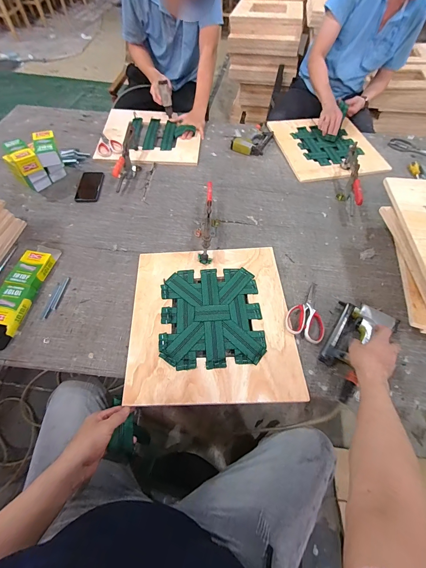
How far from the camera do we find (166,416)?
3.297 feet

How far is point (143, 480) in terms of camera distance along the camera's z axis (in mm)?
886

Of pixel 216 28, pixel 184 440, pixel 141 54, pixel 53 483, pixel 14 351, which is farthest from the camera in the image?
pixel 141 54

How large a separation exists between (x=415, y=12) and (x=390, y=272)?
1180mm

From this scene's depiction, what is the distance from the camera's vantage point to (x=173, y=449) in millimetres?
960

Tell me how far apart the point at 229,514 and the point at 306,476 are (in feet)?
0.52

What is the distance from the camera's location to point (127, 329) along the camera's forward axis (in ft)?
2.15

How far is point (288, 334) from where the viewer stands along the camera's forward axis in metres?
0.65

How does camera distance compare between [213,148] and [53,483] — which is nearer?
[53,483]

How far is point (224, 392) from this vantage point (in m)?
0.57

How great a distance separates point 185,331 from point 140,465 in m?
0.60

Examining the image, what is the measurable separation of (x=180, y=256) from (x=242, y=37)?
5.655 ft

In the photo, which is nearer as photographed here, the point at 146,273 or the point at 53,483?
the point at 53,483

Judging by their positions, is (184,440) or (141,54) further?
(141,54)

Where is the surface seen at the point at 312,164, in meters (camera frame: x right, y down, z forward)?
(0.406, -0.486, 1.060)

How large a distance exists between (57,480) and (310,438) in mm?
456

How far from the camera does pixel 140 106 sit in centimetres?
133.6

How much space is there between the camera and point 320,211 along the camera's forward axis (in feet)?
3.03

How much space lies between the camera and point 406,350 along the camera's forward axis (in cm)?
64.4

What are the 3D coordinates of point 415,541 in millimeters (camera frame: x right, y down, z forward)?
(232, 295, 298)

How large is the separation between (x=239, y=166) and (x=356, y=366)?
0.85m

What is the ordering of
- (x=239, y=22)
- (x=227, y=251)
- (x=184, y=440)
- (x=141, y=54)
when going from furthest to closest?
(x=239, y=22) → (x=141, y=54) → (x=184, y=440) → (x=227, y=251)

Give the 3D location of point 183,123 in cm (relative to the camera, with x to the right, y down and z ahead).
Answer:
(-13.4, -73.1, 119.0)
